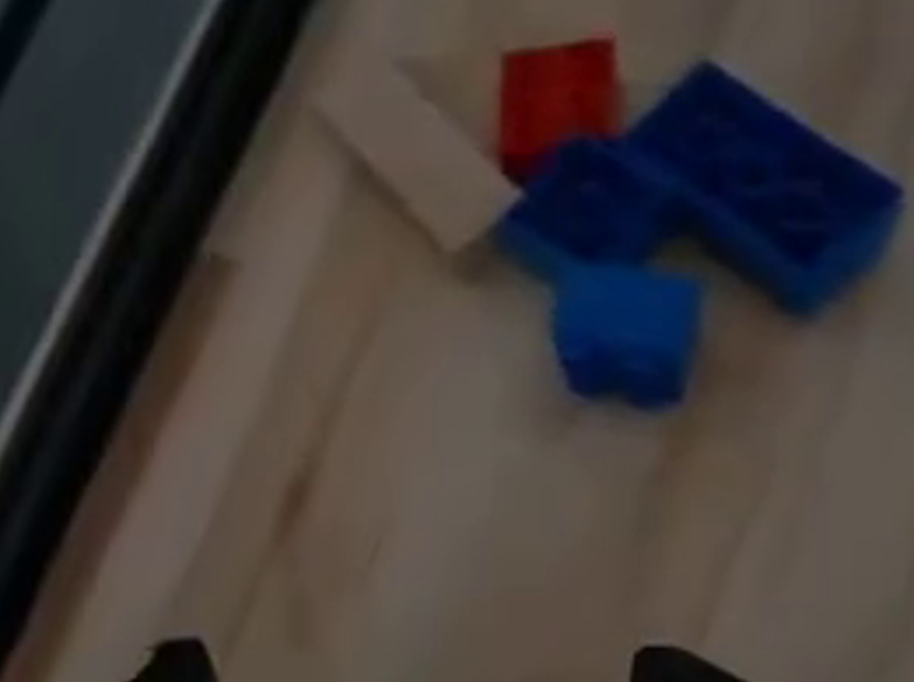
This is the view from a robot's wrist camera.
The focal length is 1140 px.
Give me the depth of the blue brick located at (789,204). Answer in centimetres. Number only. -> 27.5
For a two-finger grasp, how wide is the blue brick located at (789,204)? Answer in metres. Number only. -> 0.036
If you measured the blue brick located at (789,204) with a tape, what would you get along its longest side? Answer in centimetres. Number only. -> 6.8
